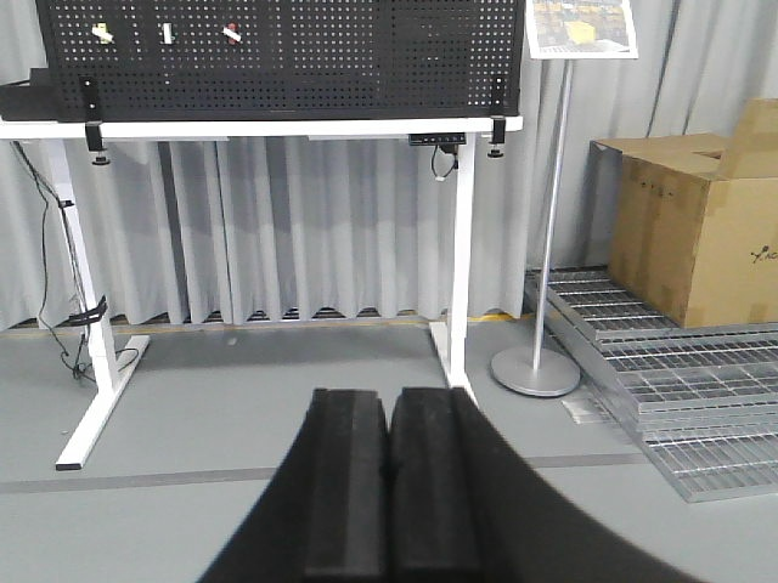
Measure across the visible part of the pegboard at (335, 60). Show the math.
Physical span ≈ 97.6 cm
Opposite edges: (49, 60), (519, 60)
Span in pixels = 519 − 49 = 470 px
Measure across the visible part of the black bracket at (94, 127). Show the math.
Physical span ≈ 18.0 cm
Opposite edges: (87, 77), (100, 166)
Span in pixels = √((100 − 87)² + (166 − 77)²) = 90 px
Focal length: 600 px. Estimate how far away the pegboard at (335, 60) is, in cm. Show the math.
Depth = focal length × physical span / span in pixels = 600 × 97.6 / 470 = 124.6 cm
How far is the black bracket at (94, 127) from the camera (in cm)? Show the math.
Depth = focal length × physical span / span in pixels = 600 × 18.0 / 90 = 120.0 cm
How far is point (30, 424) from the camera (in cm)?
169.4
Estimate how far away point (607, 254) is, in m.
2.473
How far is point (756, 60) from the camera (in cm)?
216.3
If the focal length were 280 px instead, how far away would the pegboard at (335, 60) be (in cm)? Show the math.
Depth = focal length × physical span / span in pixels = 280 × 97.6 / 470 = 58.1 cm
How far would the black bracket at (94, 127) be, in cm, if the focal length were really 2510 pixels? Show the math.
Depth = focal length × physical span / span in pixels = 2510 × 18.0 / 90 = 502.0 cm
